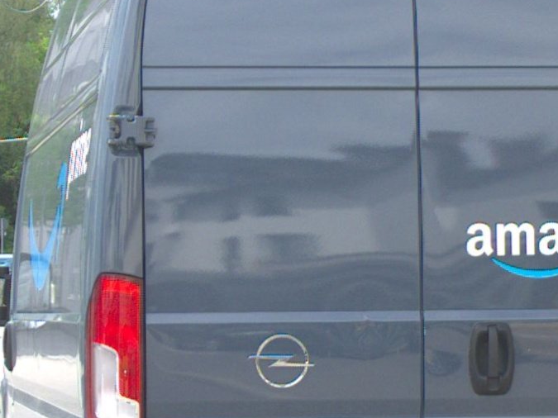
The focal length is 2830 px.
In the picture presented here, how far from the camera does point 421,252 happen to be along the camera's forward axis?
325 inches

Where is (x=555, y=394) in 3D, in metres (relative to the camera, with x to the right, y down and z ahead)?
(0.81, 0.54, 8.27)

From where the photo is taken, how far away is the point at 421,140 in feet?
27.0

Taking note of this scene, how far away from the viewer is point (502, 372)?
8246 millimetres

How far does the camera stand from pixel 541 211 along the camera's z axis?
8279mm

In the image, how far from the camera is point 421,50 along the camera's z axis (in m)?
8.27

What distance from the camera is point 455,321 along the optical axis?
27.2 feet

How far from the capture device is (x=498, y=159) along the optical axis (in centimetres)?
827

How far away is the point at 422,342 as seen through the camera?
26.9ft

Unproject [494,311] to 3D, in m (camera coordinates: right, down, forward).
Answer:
(0.63, 0.30, 8.30)

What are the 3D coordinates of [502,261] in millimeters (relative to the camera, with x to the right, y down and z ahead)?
(649, 151, 8255)

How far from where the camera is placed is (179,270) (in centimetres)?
808
